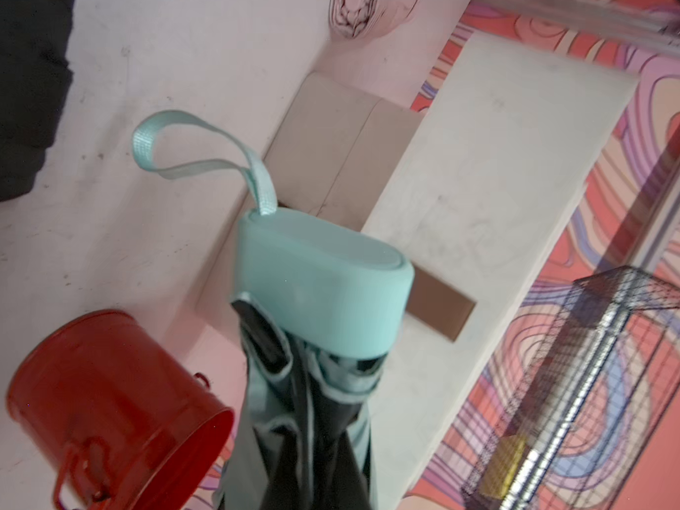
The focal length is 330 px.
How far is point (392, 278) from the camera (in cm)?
7.5
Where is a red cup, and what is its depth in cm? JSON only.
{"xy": [122, 419], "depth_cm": 19.3}
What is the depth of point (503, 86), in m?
0.167
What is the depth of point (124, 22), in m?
0.175
